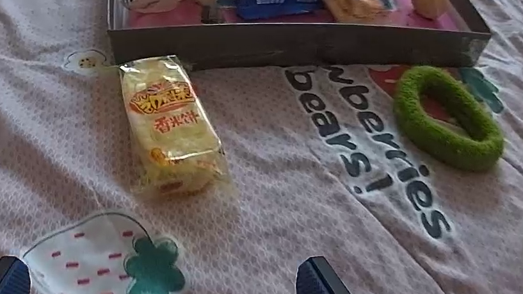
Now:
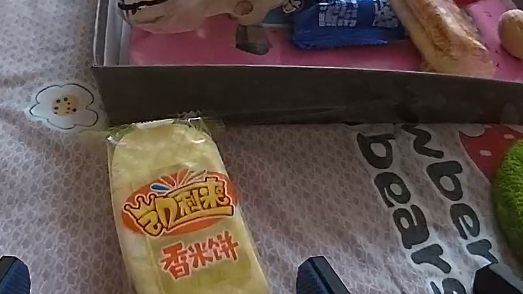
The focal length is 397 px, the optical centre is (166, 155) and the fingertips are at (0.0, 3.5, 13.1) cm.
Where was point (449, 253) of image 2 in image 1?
[356, 139]
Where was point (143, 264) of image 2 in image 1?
[143, 127]
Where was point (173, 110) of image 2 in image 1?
[158, 54]
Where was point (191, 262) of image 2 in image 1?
[171, 125]
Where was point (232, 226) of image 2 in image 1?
[194, 106]
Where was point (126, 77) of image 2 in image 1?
[127, 38]
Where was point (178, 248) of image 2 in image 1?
[163, 119]
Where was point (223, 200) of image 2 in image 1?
[189, 94]
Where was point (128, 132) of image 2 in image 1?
[131, 65]
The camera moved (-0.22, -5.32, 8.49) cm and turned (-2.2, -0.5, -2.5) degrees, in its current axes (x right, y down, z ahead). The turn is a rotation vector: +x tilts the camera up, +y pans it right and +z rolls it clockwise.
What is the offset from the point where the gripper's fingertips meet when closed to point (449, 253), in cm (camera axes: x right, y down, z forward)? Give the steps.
Match in image 1: (356, 139)
Lens distortion: too large to triangulate
Depth ≈ 12.9 cm
Right of the camera ≈ 11.6 cm
Down from the camera ≈ 4.1 cm
From the fingertips = (right, down, depth) − fingertips = (11.6, 4.1, 12.9) − (0.0, 3.5, 13.1) = (11.6, 0.6, -0.2) cm
Would closing now pinch that exact spot? no
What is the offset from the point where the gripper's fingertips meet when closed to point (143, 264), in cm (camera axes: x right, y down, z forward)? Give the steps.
Match in image 1: (143, 127)
Lens distortion: small
With the camera's turn undone = (143, 127) rotated by (2.2, 0.5, 2.5) degrees = (148, 111)
Shift in y = 111 − 264 = -153 px
Pixels from centre = 111 − 155 = -44 px
Depth = (focal length × move down − pixels from centre × move ahead) / shift = (397 × (-5.32) − (-44) × 8.49) / (-153) = (-2112.04 − (-373.56)) / (-153) = -1738.48 / (-153) = 11.4 cm
Right of the camera = (x − centre x) × depth / focal length = (143 − 166) × 11.4 / 397 = -0.7 cm
Down from the camera = (y − centre y) × depth / focal length = (264 − 155) × 11.4 / 397 = 3.1 cm
From the fingertips = (right, down, depth) − fingertips = (-0.7, 3.1, 11.4) − (0.0, 3.5, 13.1) = (-0.7, -0.4, -1.7) cm
Would closing now pinch that exact spot? yes
